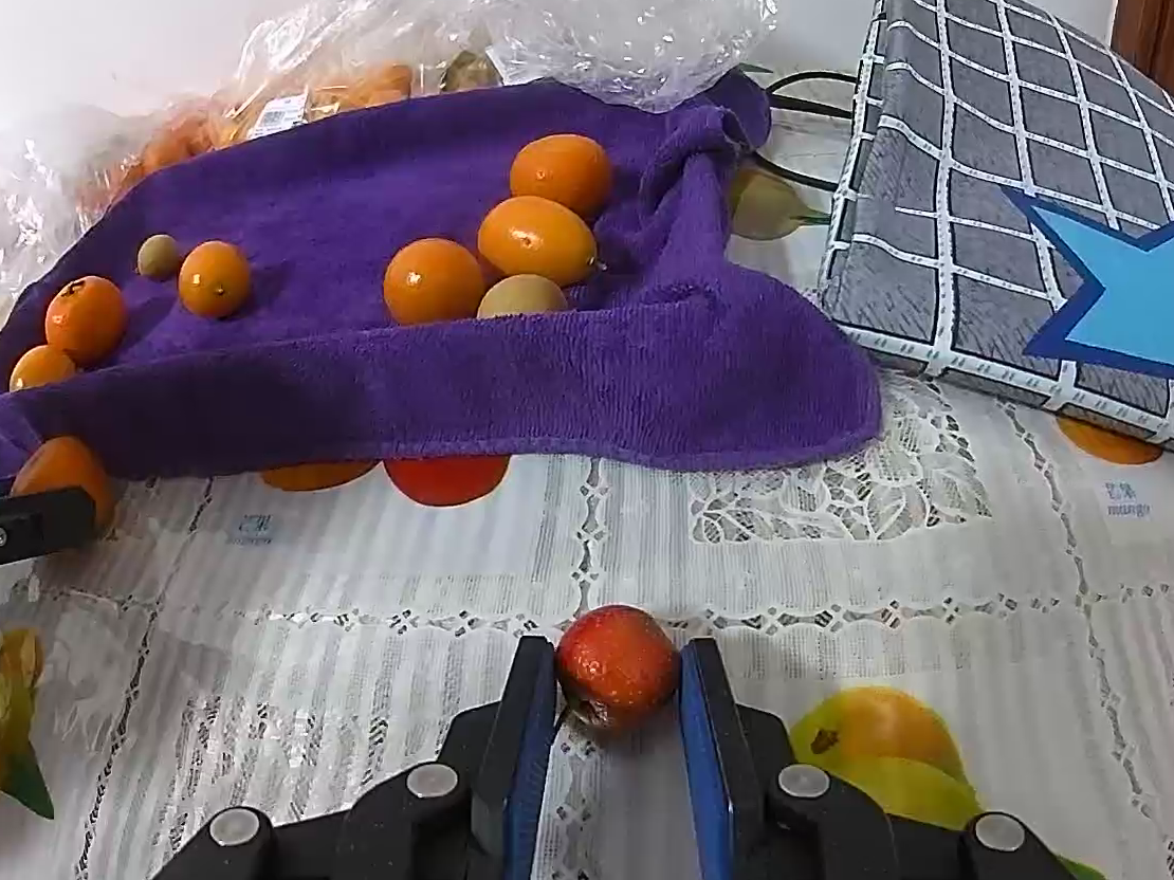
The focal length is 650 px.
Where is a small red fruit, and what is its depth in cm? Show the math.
Pixel: (618, 662)
Edges: (577, 619), (652, 712)
Size in the image = √((652 − 577)² + (712 − 619)²) = 119 px
Physical size ≈ 2.2 cm
Depth = focal length × physical size / size in the image = 650 × 2.2 / 119 = 12.0 cm
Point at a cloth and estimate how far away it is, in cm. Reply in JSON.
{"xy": [689, 362], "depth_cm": 14.5}
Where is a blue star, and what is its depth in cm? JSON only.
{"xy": [1159, 305], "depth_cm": 16.3}
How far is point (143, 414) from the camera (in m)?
0.162
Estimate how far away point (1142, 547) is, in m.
0.133
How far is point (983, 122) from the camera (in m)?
0.225
